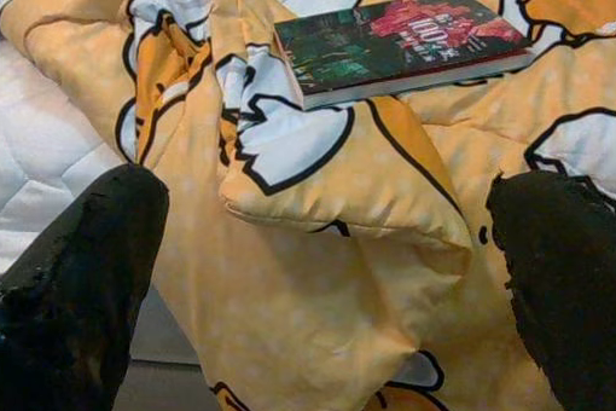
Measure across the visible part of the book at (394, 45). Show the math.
True size ≈ 19.0 cm
Opposite edges: (293, 65), (510, 24)
Size in pixels = √((510 − 293)² + (65 − 24)²) = 221 px
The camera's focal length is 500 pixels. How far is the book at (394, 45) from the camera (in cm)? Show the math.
Distance = focal length × true size / size in pixels = 500 × 19.0 / 221 = 43.0 cm
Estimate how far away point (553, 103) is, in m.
0.371
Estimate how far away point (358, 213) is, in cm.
31.0
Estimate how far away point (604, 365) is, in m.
0.068
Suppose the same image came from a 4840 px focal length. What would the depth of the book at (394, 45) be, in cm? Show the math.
Distance = focal length × true size / size in pixels = 4840 × 19.0 / 221 = 416.1 cm
